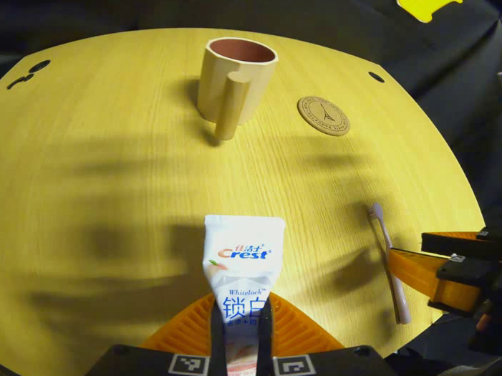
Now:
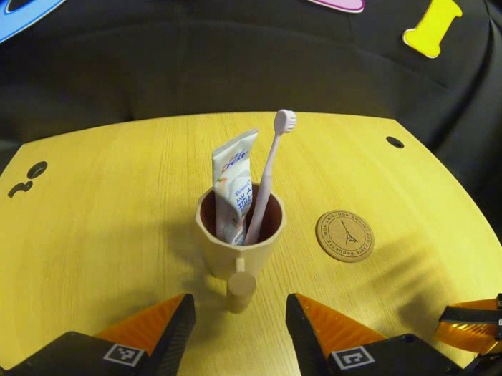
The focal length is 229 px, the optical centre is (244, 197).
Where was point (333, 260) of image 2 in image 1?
[311, 127]
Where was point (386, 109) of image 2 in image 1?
[373, 53]
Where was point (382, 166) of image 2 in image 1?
[361, 87]
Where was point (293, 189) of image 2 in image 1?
[280, 78]
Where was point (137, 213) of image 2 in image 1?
[138, 82]
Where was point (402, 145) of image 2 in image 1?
[382, 80]
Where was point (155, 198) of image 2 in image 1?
[155, 72]
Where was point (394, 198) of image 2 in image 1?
[371, 109]
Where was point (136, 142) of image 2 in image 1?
[141, 42]
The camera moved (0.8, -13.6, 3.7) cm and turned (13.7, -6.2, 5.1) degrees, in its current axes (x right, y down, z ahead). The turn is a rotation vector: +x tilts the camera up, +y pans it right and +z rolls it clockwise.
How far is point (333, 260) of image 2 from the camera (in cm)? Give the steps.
Same point in image 1: (311, 127)
Lens distortion: too large to triangulate
Estimated depth ≈ 27.3 cm
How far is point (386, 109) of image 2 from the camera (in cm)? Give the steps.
Same point in image 1: (373, 53)
Lens distortion: too large to triangulate
Estimated depth ≈ 51.9 cm
